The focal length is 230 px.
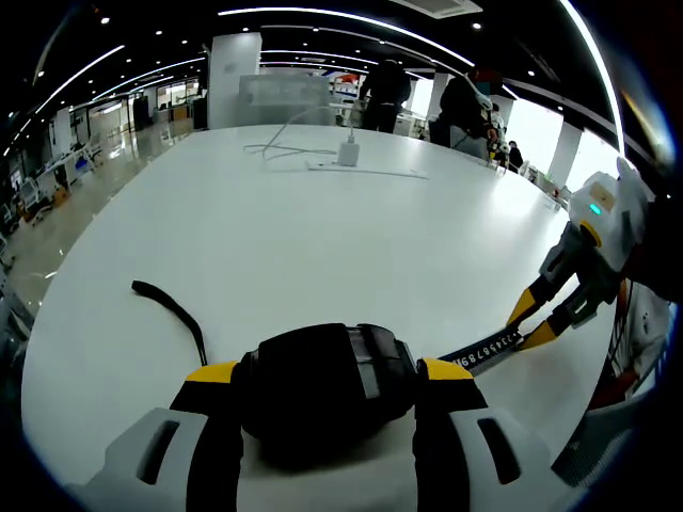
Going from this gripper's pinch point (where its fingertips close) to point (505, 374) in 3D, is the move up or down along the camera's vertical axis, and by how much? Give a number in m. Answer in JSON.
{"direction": "down", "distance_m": 0.055}

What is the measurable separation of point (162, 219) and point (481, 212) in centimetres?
62.1

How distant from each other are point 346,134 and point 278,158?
0.464 m

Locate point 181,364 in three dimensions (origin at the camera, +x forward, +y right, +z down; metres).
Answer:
(0.129, -0.118, 0.078)

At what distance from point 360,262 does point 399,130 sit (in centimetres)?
354.4

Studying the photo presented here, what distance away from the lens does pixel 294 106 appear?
2.932 ft

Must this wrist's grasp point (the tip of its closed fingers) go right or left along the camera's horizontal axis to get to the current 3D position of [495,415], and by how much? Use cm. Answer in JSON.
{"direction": "right", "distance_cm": 5.2}

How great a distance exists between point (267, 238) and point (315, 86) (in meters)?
1.041

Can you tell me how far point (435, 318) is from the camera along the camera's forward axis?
20.4 cm

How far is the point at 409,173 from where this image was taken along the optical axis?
520 millimetres

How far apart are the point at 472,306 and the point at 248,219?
301 millimetres

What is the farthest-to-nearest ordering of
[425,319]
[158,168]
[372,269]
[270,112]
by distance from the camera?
[270,112] → [158,168] → [372,269] → [425,319]

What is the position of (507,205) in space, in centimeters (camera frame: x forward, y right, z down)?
(53.7, 53.0, -17.4)

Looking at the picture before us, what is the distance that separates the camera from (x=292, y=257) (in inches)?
9.52

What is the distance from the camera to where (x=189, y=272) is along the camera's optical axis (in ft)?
0.666

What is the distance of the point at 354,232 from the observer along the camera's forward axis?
0.291 m

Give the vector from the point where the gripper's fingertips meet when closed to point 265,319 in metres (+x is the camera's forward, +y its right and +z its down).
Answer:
(0.066, -0.064, -0.009)

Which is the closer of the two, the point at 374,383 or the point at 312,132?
the point at 374,383

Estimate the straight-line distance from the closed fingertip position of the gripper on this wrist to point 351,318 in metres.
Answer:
0.081

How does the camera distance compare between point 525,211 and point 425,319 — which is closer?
point 425,319

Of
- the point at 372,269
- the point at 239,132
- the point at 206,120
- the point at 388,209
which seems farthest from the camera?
the point at 206,120

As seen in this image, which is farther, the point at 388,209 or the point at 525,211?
the point at 525,211

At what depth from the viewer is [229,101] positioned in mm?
3387

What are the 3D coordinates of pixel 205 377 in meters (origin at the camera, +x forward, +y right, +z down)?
(0.079, -0.059, 0.052)

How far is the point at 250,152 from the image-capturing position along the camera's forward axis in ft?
1.698

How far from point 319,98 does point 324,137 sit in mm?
407

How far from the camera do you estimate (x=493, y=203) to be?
508 millimetres
